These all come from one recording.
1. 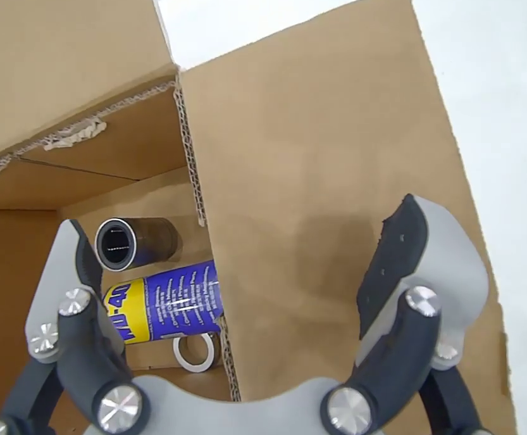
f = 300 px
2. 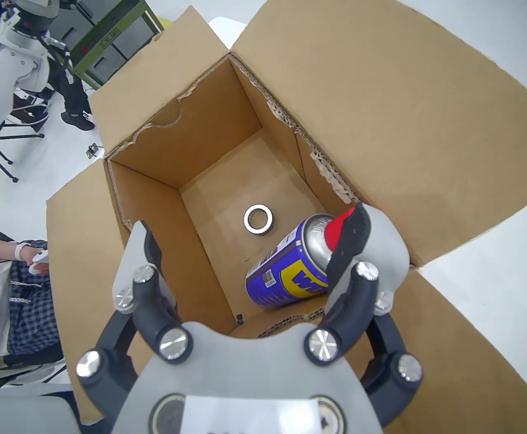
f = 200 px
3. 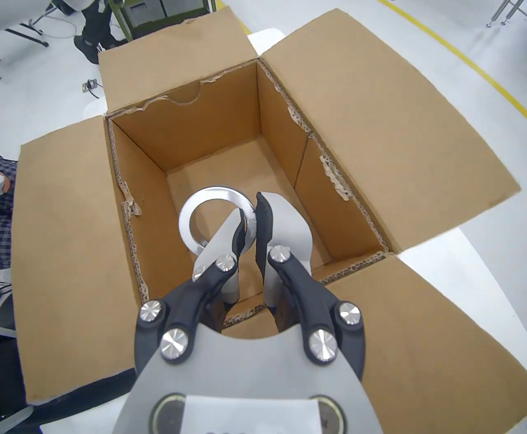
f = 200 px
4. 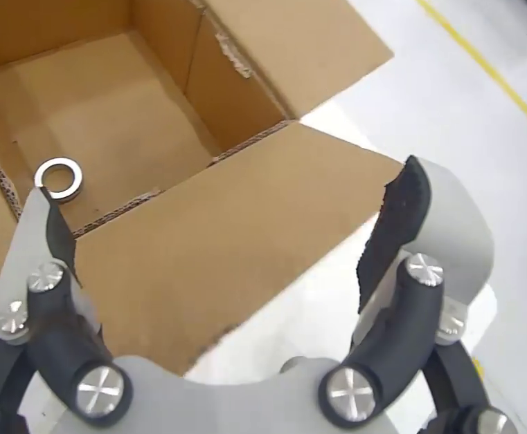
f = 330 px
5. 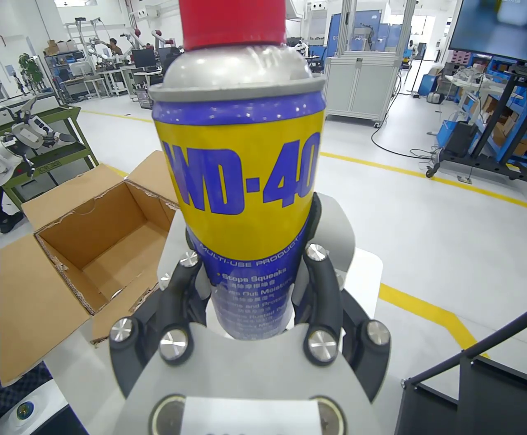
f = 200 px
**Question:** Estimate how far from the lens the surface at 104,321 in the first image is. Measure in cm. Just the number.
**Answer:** 8.3

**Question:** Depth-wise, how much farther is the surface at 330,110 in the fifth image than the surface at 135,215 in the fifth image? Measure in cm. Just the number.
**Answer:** 230.8

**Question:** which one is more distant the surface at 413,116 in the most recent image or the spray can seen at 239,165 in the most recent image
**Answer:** surface at 413,116 in the most recent image

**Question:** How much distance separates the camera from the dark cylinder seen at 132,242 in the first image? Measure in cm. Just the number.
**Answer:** 27.7

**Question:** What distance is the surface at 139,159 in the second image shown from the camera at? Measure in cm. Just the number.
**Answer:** 31.0

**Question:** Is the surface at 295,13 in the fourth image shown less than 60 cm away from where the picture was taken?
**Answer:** yes

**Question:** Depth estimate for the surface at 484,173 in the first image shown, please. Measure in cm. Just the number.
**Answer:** 26.0

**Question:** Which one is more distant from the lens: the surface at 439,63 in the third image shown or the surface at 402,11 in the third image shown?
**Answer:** surface at 402,11 in the third image shown

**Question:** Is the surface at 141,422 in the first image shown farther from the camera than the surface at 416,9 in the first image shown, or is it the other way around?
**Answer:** surface at 416,9 in the first image shown

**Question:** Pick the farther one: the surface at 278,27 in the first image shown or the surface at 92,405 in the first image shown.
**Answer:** surface at 278,27 in the first image shown

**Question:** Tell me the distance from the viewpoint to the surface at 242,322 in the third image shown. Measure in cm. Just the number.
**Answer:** 17.1

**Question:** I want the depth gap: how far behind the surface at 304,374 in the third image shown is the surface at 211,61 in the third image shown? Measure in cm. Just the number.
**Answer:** 22.2

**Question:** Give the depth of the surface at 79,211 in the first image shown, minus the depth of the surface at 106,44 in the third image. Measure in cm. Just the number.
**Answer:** -95.7

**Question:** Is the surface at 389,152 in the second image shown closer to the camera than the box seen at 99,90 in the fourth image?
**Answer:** yes

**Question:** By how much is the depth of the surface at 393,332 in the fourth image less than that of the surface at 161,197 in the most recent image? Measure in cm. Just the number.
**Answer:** 38.8

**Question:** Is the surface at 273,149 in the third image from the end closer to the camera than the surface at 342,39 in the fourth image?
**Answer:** no

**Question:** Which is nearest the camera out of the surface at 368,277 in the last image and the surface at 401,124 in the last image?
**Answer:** surface at 368,277 in the last image

